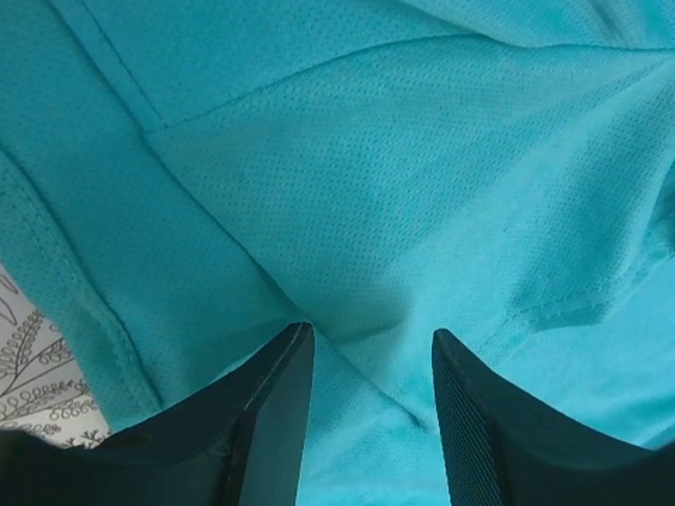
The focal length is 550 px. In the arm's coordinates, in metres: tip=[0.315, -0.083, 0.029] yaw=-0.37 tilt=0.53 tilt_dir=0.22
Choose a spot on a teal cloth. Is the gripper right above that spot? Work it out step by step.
Teal cloth: pixel (213, 135)
Going straight down, the gripper lands at: (356, 320)
Offset right in the picture ≈ -0.031 m
Offset up in the picture ≈ 0.058 m
Picture right, in the arm's axes = (cos(yaw), sin(yaw)) = (cos(-0.37), sin(-0.37)) = (0.932, -0.362)
Picture up, in the arm's axes = (-sin(yaw), cos(yaw)) = (0.362, 0.932)
Move = offset right × picture right + offset up × picture up = -0.031 × (0.932, -0.362) + 0.058 × (0.362, 0.932) = (-0.008, 0.065) m
Target = tip + move = (0.315, -0.083) + (-0.008, 0.065) = (0.307, -0.018) m
Distance to move = √((-0.008)² + 0.065²) = 0.065 m
Lined up (within 0.02 m)? 0.065 ≥ 0.02, so no
